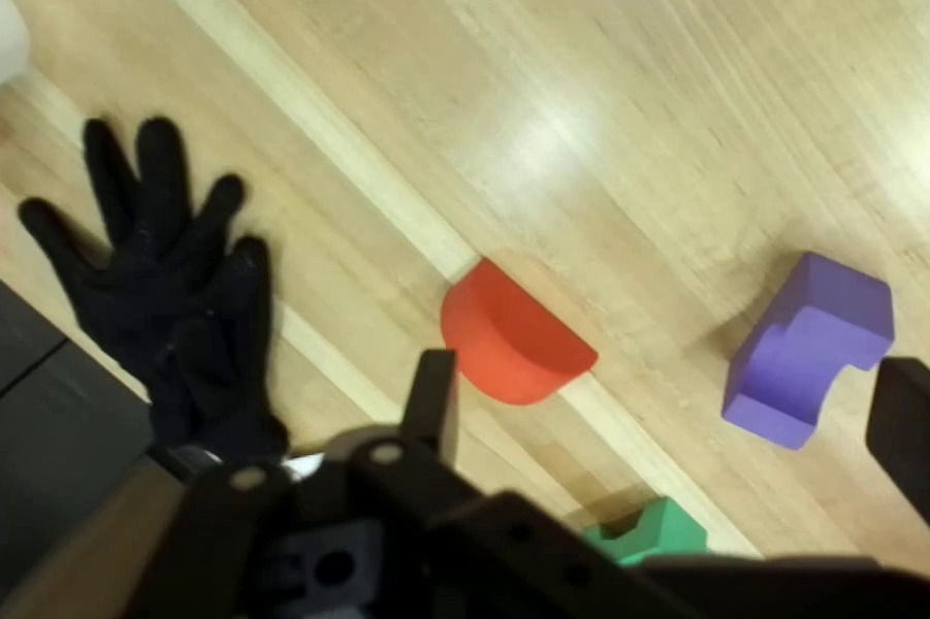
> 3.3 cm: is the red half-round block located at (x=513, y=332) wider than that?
Yes
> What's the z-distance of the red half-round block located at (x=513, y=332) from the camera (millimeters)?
Approx. 361 mm
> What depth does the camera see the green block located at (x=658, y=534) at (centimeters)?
Approx. 42 cm
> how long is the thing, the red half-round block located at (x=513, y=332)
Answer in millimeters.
Approx. 75 mm
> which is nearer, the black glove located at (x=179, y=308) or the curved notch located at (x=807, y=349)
The curved notch
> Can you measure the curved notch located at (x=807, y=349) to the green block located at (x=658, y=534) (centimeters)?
Approx. 16 cm
